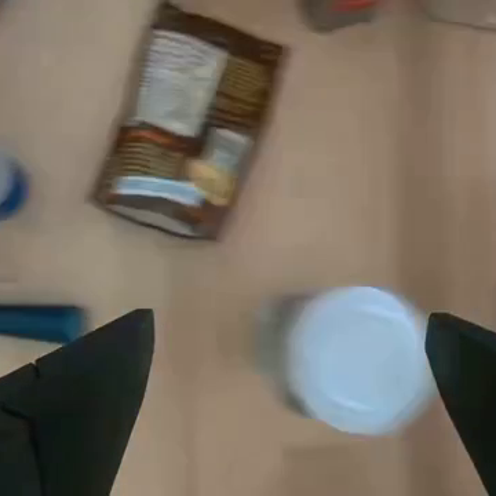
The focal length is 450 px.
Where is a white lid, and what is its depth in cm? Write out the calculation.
Location: (361, 360)
Opposite edges: (359, 287), (359, 433)
Apparent size = 433 - 287 = 146 px
True size ≈ 4.3 cm
Depth = focal length · true size / apparent size = 450 · 4.3 / 146 = 13.3 cm
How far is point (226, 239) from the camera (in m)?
0.239
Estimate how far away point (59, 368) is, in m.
0.073
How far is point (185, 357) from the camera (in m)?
0.230
